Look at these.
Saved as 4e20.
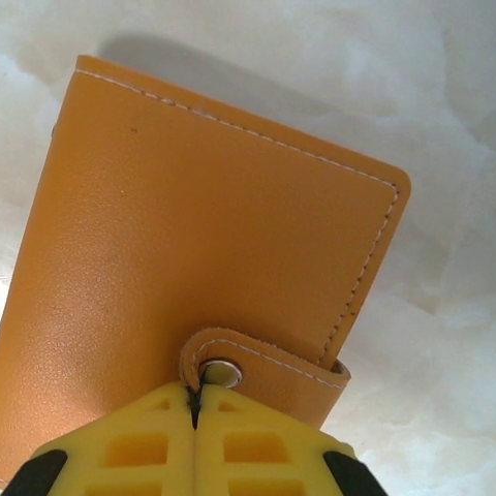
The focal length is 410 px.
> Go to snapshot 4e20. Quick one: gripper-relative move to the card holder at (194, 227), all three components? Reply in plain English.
Using the gripper's own axes, the move from the fingertips to the card holder at (194, 227) is 0.0 in to the left, 1.6 in up and 0.3 in forward.
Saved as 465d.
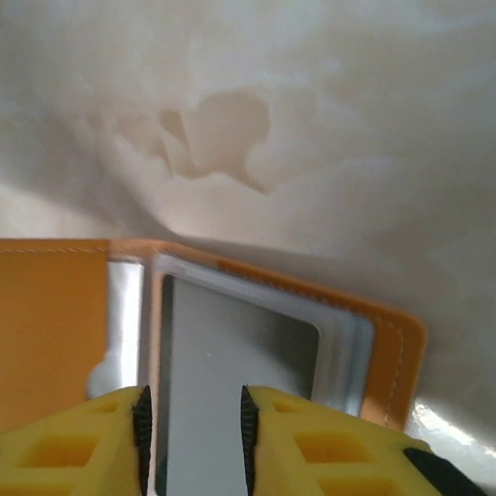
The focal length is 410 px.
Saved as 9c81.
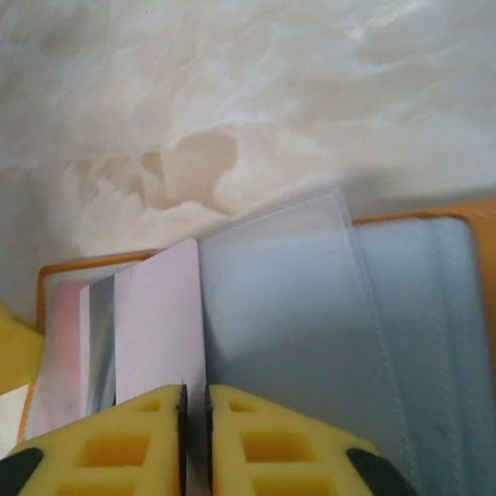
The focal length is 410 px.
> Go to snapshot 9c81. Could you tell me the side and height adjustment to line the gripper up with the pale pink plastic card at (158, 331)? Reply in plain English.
In the plane normal to the approach direction, the tool must move to align with the pale pink plastic card at (158, 331) by 0.4 in to the left and 0.1 in up.
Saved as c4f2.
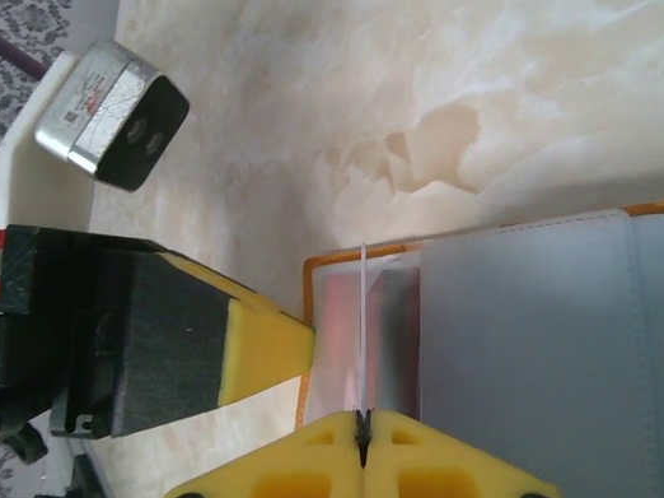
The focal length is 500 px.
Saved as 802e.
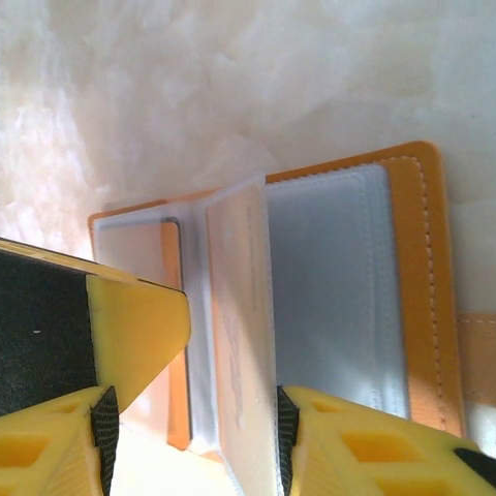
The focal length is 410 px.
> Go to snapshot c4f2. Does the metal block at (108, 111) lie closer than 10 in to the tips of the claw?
Yep.
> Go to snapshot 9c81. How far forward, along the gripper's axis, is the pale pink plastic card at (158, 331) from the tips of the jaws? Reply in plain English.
The along-axis distance from the fingertips to the pale pink plastic card at (158, 331) works out to 1.0 in.
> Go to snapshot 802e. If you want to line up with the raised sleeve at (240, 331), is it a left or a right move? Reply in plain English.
With respect to the fingers, the raised sleeve at (240, 331) is located on the right.
